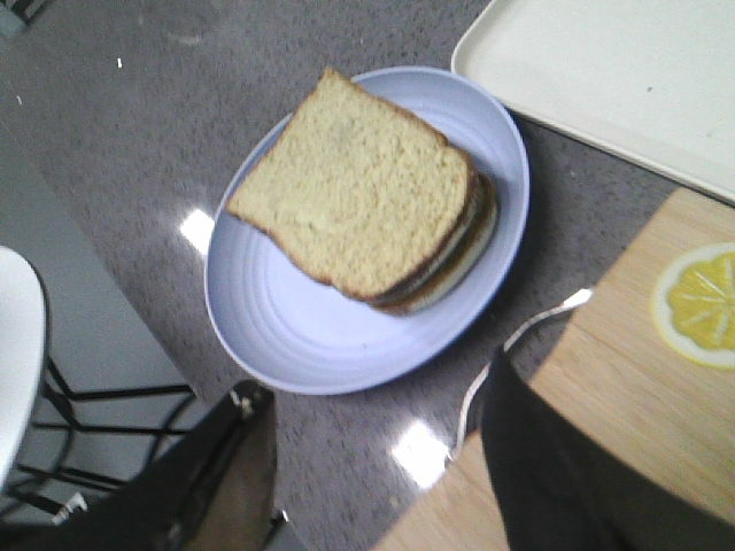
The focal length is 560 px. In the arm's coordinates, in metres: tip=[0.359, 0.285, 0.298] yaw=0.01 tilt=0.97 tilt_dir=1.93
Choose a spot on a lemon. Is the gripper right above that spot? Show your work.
Lemon: at (693, 301)
Where the gripper would land: (564, 512)
Offset right in the picture ≈ 0.074 m
Offset up in the picture ≈ 0.076 m
Picture right, in the arm's axes = (cos(yaw), sin(yaw)) = (cos(0.01), sin(0.01)) = (1.000, 0.010)
Picture up, in the arm's axes = (-sin(yaw), cos(yaw)) = (-0.010, 1.000)
Move = offset right × picture right + offset up × picture up = 0.074 × (1.000, 0.010) + 0.076 × (-0.010, 1.000) = (0.073, 0.077) m
Target = tip + move = (0.359, 0.285) + (0.073, 0.077) = (0.432, 0.362) m
Distance to move = √(0.073² + 0.077²) = 0.106 m
Lined up (within 0.02 m)? 0.106 ≥ 0.02, so no
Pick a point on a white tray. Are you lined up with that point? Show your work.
White tray: at (632, 77)
Where the gripper would land: (564, 512)
Offset right in the picture ≈ 0.081 m
Offset up in the picture ≈ 0.217 m
Picture right, in the arm's axes = (cos(yaw), sin(yaw)) = (cos(0.01), sin(0.01)) = (1.000, 0.010)
Picture up, in the arm's axes = (-sin(yaw), cos(yaw)) = (-0.010, 1.000)
Move = offset right × picture right + offset up × picture up = 0.081 × (1.000, 0.010) + 0.217 × (-0.010, 1.000) = (0.079, 0.218) m
Target = tip + move = (0.359, 0.285) + (0.079, 0.218) = (0.438, 0.503) m
Distance to move = √(0.079² + 0.218²) = 0.232 m
Lined up (within 0.02 m)? 0.232 ≥ 0.02, so no
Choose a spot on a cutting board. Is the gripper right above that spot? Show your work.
Cutting board: at (659, 410)
Where the gripper would land: (564, 512)
Offset right in the picture ≈ 0.049 m
Offset up in the picture ≈ 0.035 m
Picture right, in the arm's axes = (cos(yaw), sin(yaw)) = (cos(0.01), sin(0.01)) = (1.000, 0.010)
Picture up, in the arm's axes = (-sin(yaw), cos(yaw)) = (-0.010, 1.000)
Move = offset right × picture right + offset up × picture up = 0.049 × (1.000, 0.010) + 0.035 × (-0.010, 1.000) = (0.049, 0.035) m
Target = tip + move = (0.359, 0.285) + (0.049, 0.035) = (0.408, 0.320) m
Distance to move = √(0.049² + 0.035²) = 0.060 m
Lined up (within 0.02 m)? 0.060 ≥ 0.02, so no
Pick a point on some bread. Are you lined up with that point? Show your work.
Bread: at (363, 194)
Where the gripper would land: (564, 512)
Offset right in the picture ≈ -0.064 m
Offset up in the picture ≈ 0.159 m
Picture right, in the arm's axes = (cos(yaw), sin(yaw)) = (cos(0.01), sin(0.01)) = (1.000, 0.010)
Picture up, in the arm's axes = (-sin(yaw), cos(yaw)) = (-0.010, 1.000)
Move = offset right × picture right + offset up × picture up = -0.064 × (1.000, 0.010) + 0.159 × (-0.010, 1.000) = (-0.066, 0.158) m
Target = tip + move = (0.359, 0.285) + (-0.066, 0.158) = (0.293, 0.443) m
Distance to move = √((-0.066)² + 0.158²) = 0.171 m
Lined up (within 0.02 m)? 0.171 ≥ 0.02, so no
